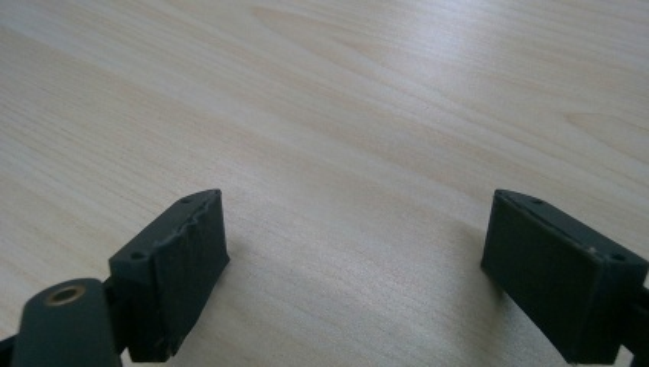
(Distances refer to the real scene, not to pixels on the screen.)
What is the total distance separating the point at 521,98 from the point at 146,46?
0.164 meters

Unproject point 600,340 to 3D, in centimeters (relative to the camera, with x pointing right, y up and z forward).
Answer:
(5.0, -2.9, 6.0)

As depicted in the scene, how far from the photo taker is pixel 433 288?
0.327 feet

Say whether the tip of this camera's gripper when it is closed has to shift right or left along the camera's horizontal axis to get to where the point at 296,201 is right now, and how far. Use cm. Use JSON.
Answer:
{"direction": "left", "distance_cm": 1.8}

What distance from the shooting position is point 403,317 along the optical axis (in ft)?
0.314

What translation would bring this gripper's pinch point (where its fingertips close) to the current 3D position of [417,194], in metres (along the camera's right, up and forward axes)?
(0.023, 0.003, 0.002)

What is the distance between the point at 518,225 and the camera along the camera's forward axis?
7.5cm

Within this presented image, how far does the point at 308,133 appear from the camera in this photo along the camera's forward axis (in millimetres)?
126

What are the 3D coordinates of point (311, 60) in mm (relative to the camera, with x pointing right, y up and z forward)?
(-5, 54, 145)

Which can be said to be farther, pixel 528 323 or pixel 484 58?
pixel 484 58

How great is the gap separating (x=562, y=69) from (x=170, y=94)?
0.167 m

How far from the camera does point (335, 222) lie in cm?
11.0

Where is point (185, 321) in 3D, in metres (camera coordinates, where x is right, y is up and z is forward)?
(-0.029, -0.029, 0.068)

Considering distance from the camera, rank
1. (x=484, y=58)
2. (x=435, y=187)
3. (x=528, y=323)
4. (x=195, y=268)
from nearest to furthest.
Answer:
(x=195, y=268) → (x=528, y=323) → (x=435, y=187) → (x=484, y=58)

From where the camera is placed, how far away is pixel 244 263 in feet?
0.338

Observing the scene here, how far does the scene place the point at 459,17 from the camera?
0.522 feet

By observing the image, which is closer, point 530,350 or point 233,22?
point 530,350

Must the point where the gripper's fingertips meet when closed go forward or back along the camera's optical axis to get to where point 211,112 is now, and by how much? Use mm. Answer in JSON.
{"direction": "forward", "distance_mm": 19}

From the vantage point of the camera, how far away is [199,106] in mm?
133

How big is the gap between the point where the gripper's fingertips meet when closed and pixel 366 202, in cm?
0.6

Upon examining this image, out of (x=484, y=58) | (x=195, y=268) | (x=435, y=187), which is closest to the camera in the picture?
(x=195, y=268)

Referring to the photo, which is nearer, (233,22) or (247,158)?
(247,158)

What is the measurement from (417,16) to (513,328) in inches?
5.46

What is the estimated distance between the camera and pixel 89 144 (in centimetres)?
12.5

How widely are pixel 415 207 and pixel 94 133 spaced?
0.123 m

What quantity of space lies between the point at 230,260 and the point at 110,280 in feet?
0.144

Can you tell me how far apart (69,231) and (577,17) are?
0.764 feet
